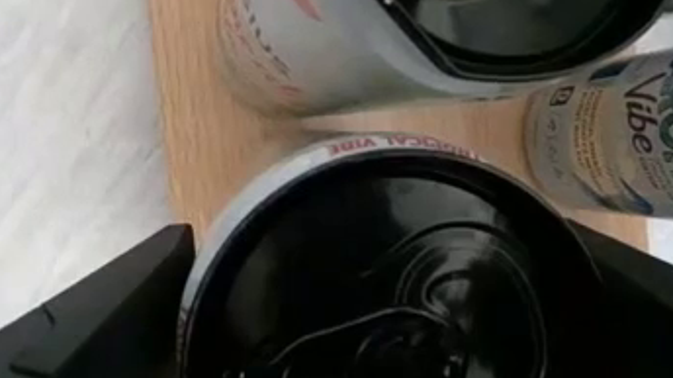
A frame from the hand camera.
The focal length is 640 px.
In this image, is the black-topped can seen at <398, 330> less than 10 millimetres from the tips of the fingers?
no

